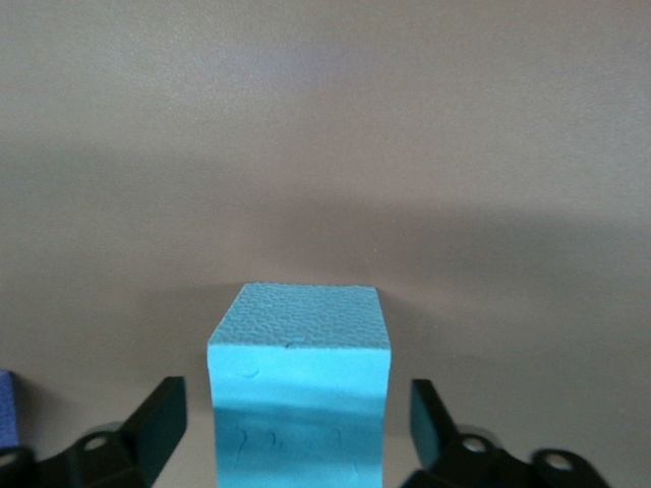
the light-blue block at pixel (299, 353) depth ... 12cm
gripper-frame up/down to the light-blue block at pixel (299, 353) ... up 3cm
